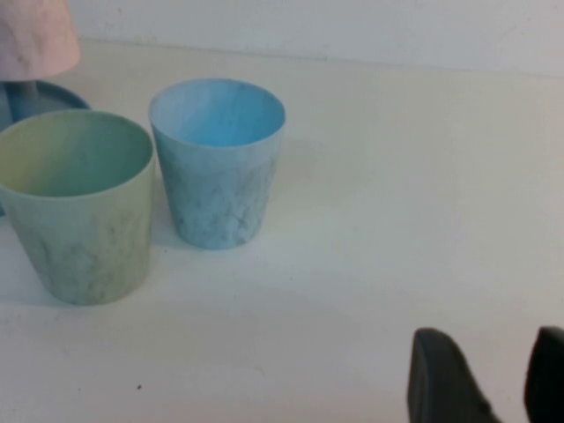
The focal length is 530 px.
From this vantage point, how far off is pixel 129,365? 281 millimetres
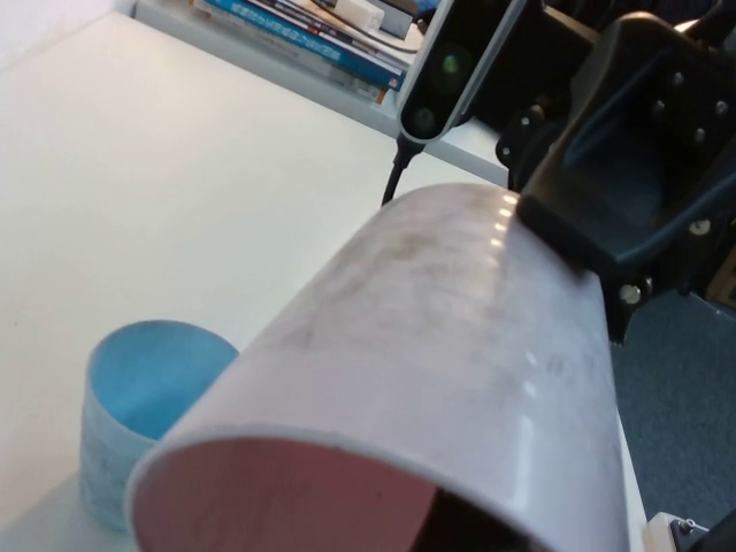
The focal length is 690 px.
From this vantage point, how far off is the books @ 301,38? 1194 millimetres
